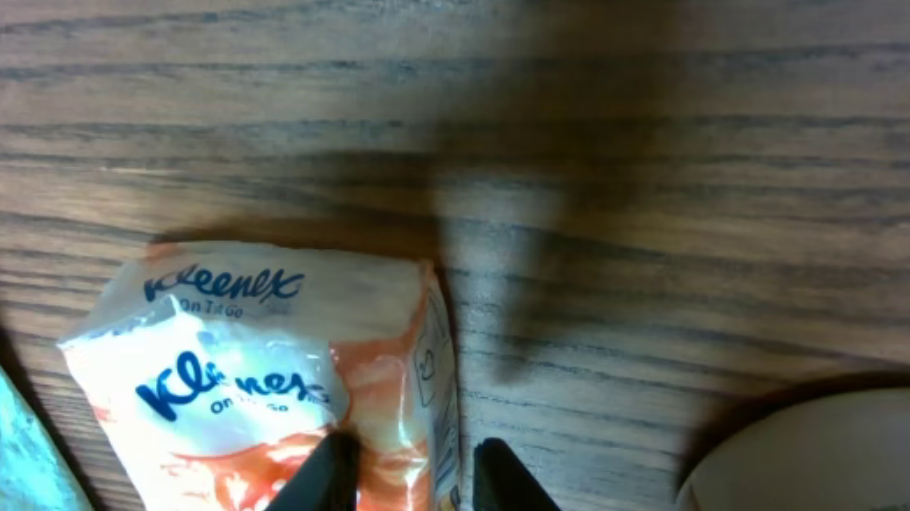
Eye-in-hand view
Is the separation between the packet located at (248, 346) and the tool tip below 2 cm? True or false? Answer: False.
